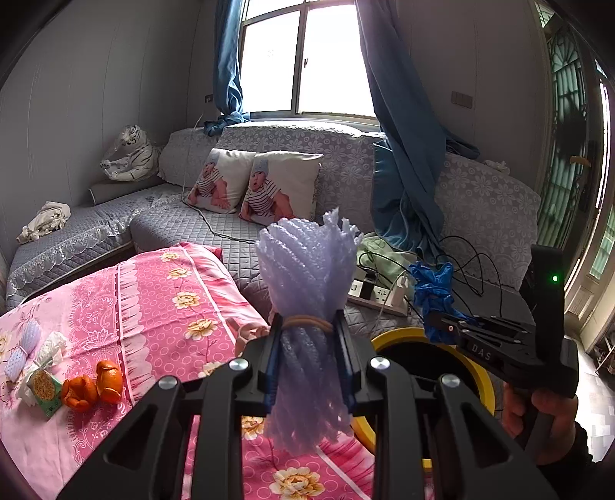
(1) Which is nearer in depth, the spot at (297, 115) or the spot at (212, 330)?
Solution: The spot at (212, 330) is the nearer one.
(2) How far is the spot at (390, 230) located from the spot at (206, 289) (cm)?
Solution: 67.6 centimeters
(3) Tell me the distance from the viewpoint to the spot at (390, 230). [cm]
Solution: Maybe 84.0 centimeters.
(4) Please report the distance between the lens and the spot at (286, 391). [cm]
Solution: I'd estimate 9.8 centimeters.
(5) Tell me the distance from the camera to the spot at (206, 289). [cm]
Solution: Somewhere near 42.4 centimeters.
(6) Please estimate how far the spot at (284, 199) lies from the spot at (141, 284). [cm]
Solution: Around 75.1 centimeters, point to point.
